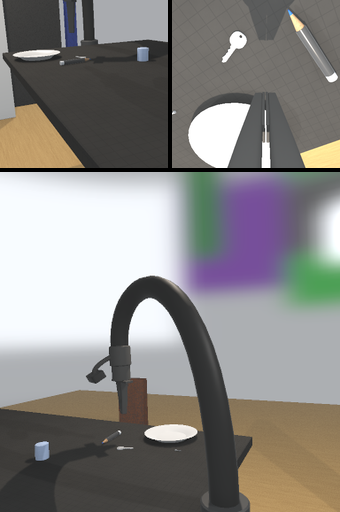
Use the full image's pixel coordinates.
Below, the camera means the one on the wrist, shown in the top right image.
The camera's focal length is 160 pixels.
Prompt: Depth to the marker at (313, 48), please.
Response: Its depth is about 191 millimeters.

Prompt: Depth to the plate at (221, 134), please.
Response: Its depth is about 286 millimeters.

Prompt: Depth to the point at (248, 67), please.
Response: Its depth is about 223 millimeters.

Prompt: Depth to the key at (235, 43), please.
Response: Its depth is about 205 millimeters.

Prompt: Depth to the point at (205, 94), please.
Response: Its depth is about 251 millimeters.

